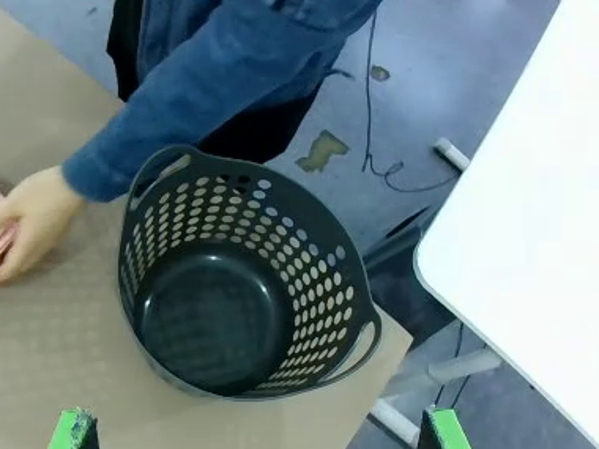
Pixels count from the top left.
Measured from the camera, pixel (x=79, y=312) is 658 mm away.
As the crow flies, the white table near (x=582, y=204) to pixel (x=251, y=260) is 698 mm.
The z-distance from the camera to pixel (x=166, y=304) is 696 mm.
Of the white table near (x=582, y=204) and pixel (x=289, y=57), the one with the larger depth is the white table near (x=582, y=204).
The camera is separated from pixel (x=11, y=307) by 632 mm.
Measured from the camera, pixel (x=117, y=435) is 615 mm away.
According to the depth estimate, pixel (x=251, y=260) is 731 mm from the camera.
